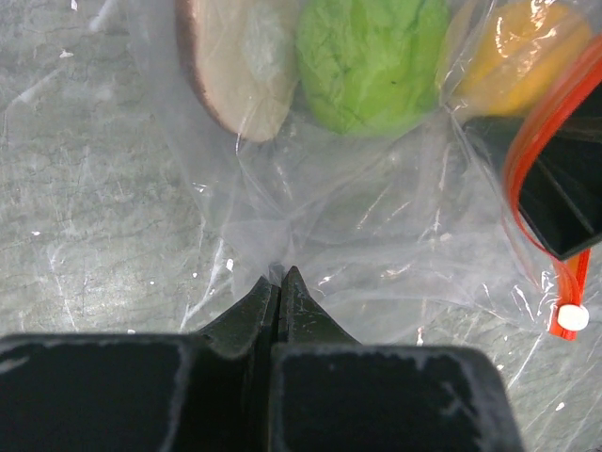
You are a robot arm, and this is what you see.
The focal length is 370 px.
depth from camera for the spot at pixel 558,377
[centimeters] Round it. Around 33 cm.
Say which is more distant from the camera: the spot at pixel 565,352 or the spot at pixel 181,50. Looks like the spot at pixel 565,352.
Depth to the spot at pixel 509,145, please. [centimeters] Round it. I'd say 17 cm.
